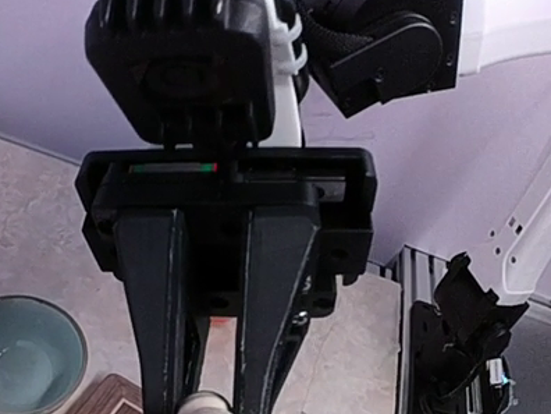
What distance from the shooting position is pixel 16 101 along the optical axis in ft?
2.308

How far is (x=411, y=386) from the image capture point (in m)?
0.493

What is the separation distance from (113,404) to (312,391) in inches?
7.78

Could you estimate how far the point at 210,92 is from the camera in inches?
4.27

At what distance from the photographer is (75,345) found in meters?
0.366

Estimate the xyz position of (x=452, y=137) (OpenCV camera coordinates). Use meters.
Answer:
(0.230, -0.090, 0.607)

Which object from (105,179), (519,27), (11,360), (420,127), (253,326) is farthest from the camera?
(420,127)

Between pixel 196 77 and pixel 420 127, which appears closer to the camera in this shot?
pixel 196 77

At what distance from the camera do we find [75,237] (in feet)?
1.781

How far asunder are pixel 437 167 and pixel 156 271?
0.568 m

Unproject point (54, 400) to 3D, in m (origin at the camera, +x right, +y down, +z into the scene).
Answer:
(-0.168, 0.149, 0.331)

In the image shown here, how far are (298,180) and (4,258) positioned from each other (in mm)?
450

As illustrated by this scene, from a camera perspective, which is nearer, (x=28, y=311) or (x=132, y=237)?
(x=132, y=237)

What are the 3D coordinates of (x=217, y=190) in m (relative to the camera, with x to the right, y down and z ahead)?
(-0.017, -0.005, 0.147)

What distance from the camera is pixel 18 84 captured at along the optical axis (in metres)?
0.686

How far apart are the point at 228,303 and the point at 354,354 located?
382mm

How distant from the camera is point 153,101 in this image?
110 mm

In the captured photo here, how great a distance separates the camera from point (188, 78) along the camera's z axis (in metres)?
0.104

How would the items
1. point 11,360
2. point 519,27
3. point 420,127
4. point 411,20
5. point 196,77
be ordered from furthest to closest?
point 420,127, point 11,360, point 519,27, point 411,20, point 196,77

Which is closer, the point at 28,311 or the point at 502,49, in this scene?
the point at 502,49

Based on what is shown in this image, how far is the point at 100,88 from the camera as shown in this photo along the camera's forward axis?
26.21 inches

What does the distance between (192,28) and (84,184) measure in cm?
8.8

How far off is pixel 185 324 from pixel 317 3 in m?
0.148
